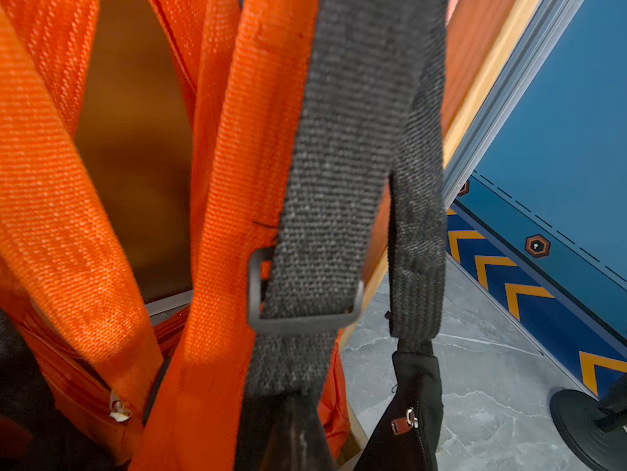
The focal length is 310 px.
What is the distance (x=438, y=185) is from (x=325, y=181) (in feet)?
0.235

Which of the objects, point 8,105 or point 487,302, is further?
point 487,302

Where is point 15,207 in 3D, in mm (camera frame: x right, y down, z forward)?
(-79, -7, 79)

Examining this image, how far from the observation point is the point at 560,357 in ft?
2.146

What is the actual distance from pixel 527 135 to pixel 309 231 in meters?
0.721

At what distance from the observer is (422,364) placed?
0.727 ft

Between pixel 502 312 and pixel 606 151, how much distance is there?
31.4 centimetres

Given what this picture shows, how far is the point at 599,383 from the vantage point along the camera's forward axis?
0.608 m

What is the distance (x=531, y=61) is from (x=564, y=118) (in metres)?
0.112

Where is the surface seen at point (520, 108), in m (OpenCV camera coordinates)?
(0.402, -0.231, 0.627)

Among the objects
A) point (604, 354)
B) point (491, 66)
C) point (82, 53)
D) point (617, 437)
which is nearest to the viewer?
point (82, 53)

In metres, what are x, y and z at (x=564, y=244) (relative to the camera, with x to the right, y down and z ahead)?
(0.477, 0.017, 0.614)

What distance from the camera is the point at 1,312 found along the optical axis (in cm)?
11.0

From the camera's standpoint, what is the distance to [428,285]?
15.1 centimetres

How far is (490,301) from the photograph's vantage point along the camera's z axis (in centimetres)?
65.8

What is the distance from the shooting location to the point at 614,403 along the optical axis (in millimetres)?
458

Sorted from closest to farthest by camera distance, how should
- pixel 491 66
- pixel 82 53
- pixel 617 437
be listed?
1. pixel 82 53
2. pixel 491 66
3. pixel 617 437

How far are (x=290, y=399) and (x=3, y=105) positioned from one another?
3.91 inches

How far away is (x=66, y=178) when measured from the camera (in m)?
0.083

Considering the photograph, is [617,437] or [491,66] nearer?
[491,66]

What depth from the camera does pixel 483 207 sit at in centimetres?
72.1

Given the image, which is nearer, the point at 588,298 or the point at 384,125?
the point at 384,125

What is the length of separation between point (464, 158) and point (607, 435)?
0.508 m
